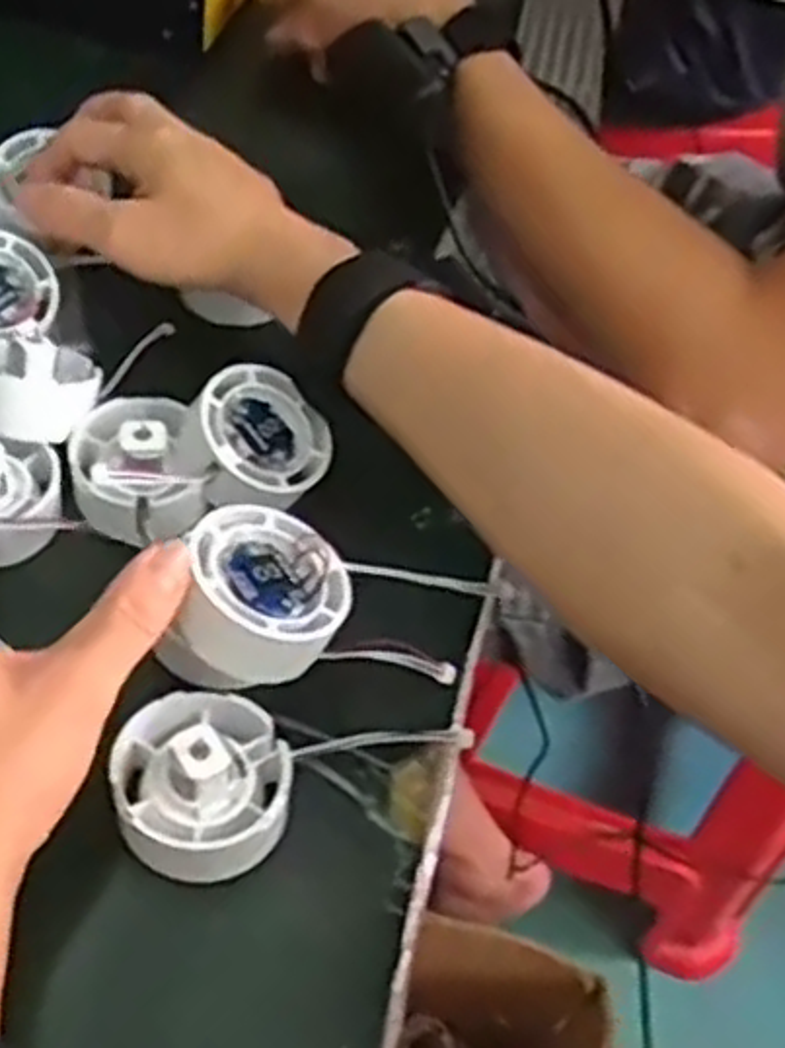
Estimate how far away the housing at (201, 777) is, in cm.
35.9
